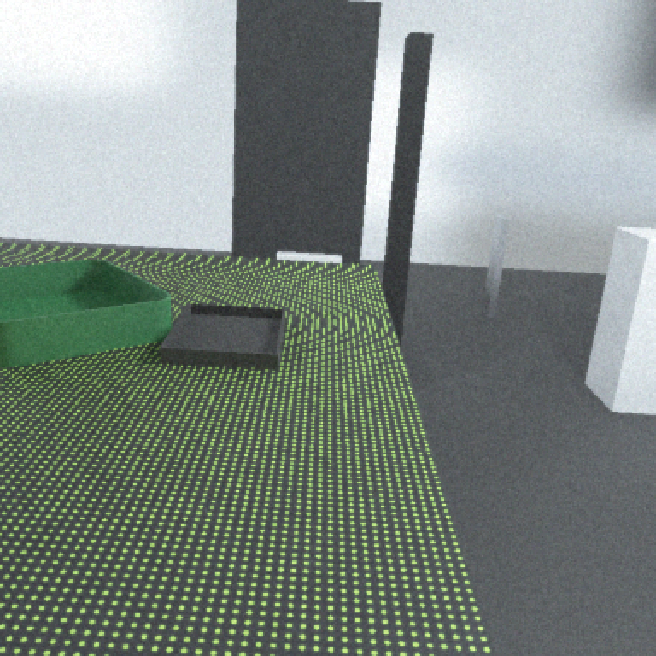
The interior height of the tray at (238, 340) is 1.8 cm.
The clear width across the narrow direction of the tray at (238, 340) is 15.3 cm.
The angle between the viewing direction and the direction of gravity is 72°.
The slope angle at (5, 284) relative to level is 90°.
